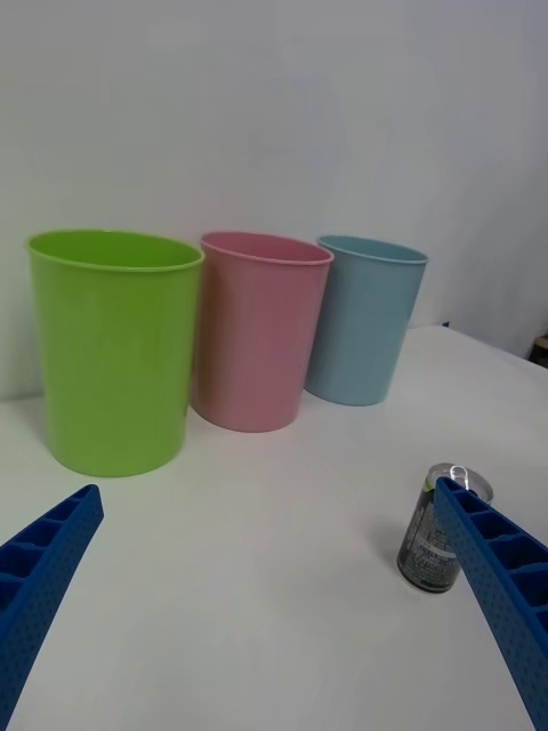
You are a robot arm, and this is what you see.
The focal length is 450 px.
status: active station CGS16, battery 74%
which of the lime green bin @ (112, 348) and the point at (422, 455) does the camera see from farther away the point at (422, 455)
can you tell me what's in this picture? three colourful bins stand in a row on a white surface against a pale wall, with a small dark can in front of them and two blue gripper fingers at the edges.
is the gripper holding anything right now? no, the gripper is open with nothing held between its fingers.
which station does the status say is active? station CGS16
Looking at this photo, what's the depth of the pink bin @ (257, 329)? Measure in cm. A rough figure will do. ~49 cm
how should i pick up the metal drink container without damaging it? grip it gently around its sides and keep it upright so you don't dent it or spill anything.
